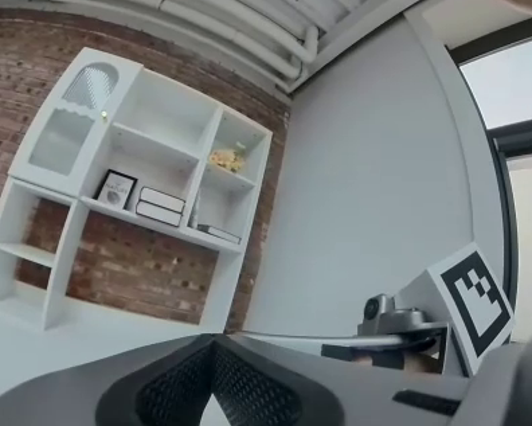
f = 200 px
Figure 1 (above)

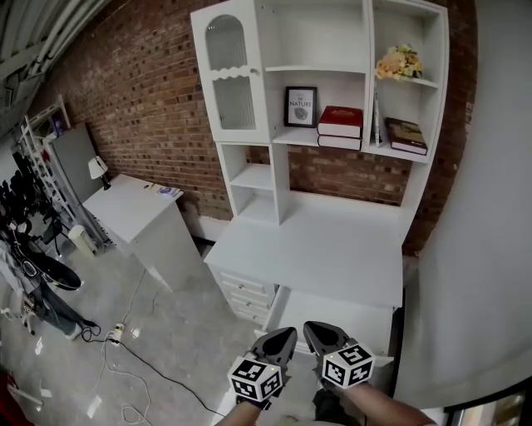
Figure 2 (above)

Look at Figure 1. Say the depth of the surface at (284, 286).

43.6 inches

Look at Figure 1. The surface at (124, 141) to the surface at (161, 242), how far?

21.6 inches

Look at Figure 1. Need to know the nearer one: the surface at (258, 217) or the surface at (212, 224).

the surface at (212, 224)

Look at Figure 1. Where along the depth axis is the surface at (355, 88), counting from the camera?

48.2 inches

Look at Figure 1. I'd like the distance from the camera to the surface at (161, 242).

38.3 inches

